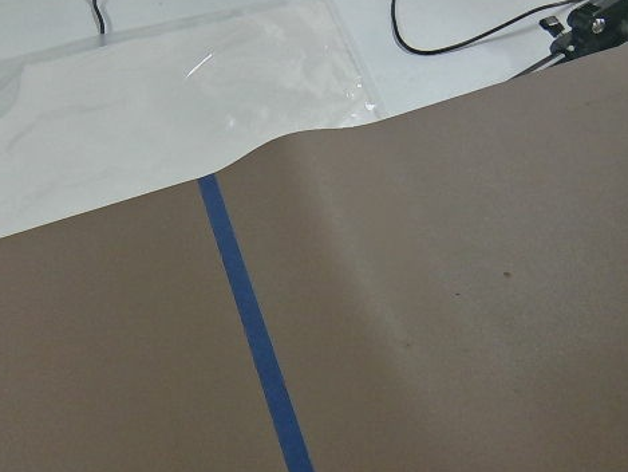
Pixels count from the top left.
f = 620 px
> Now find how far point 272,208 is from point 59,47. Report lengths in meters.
roughly 0.370 m
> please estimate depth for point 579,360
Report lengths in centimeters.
roughly 26.8 cm
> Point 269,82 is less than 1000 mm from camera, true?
yes
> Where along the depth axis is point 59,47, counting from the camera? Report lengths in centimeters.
roughly 58.6 cm
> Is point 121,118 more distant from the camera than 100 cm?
no
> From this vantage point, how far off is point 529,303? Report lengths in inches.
roughly 11.3 in
